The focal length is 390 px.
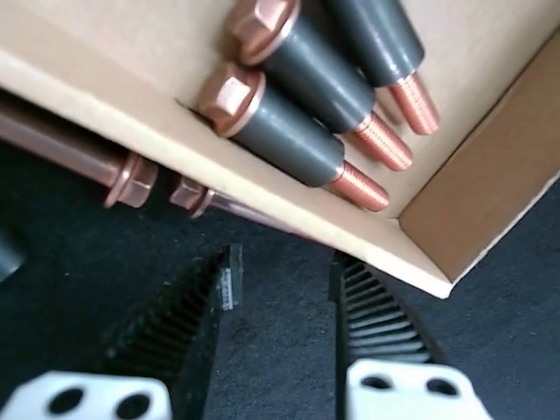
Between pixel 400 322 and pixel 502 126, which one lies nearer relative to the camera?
pixel 400 322

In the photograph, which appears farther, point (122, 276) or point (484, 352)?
point (484, 352)

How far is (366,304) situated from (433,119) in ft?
0.261

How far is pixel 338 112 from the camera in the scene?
128 mm

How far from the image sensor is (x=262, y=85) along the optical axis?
0.116 meters

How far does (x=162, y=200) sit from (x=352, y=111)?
72mm

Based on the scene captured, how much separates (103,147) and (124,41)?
3.1 cm

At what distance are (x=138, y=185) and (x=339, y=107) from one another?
0.224ft

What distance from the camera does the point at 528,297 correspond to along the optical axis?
0.668 feet

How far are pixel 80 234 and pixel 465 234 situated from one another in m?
0.144

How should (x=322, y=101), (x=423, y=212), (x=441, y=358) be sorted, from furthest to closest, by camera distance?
(x=423, y=212) > (x=322, y=101) > (x=441, y=358)

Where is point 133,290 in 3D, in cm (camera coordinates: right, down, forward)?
(-5.6, 3.1, 15.0)

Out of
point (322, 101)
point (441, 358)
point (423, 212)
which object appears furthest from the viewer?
point (423, 212)

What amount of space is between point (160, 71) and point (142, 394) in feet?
0.297

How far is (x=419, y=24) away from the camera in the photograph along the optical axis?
13.7 centimetres

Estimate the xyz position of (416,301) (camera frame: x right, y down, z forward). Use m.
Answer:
(0.064, 0.043, 0.187)

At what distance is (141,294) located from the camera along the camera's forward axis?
15.2 cm

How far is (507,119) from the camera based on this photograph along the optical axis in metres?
0.157

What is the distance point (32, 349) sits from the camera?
149 millimetres

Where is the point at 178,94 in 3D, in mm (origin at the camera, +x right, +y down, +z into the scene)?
(-32, -36, 124)

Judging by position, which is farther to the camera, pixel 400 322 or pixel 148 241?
pixel 148 241

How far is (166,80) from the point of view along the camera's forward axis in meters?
0.122

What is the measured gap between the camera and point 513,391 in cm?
23.1
